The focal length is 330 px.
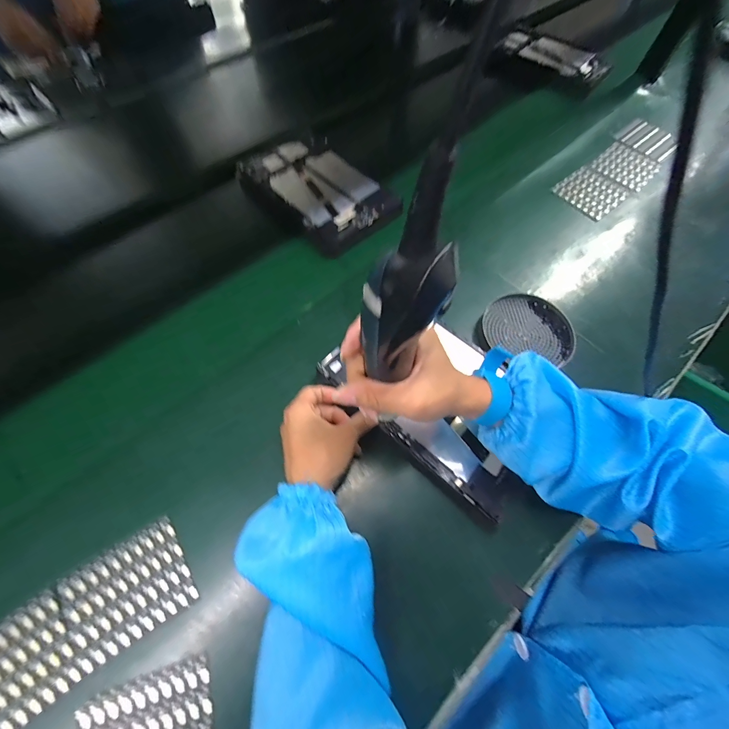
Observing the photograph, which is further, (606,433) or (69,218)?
(69,218)

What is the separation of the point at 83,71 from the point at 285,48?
1.978ft

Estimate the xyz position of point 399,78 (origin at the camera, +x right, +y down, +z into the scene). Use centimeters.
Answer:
(10.6, -86.6, 99.4)

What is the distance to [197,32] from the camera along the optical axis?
0.906 m

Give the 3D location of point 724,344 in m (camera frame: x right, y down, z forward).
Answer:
(0.751, -0.042, 0.684)

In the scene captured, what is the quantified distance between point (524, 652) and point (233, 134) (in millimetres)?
1473

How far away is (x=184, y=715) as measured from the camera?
26.1 cm

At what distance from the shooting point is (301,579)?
0.224 m

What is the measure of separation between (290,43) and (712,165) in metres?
1.112

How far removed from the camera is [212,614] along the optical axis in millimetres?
291

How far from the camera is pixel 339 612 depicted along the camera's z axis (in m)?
0.233

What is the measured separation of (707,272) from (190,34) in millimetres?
1315

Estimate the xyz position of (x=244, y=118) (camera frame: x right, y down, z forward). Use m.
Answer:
(-0.405, -0.831, 1.110)

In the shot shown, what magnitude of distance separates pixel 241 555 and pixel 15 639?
216mm

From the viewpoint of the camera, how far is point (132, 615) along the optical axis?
0.942 feet

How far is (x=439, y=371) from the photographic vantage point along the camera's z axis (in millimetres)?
233

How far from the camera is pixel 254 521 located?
269 millimetres

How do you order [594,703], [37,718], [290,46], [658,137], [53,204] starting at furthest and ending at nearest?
[53,204]
[290,46]
[658,137]
[37,718]
[594,703]

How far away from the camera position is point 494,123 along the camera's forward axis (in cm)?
86.3

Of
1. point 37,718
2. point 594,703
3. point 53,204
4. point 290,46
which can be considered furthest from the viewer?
point 53,204

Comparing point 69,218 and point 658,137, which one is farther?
point 69,218

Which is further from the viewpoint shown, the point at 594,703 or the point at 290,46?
the point at 290,46

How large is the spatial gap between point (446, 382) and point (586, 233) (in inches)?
17.20
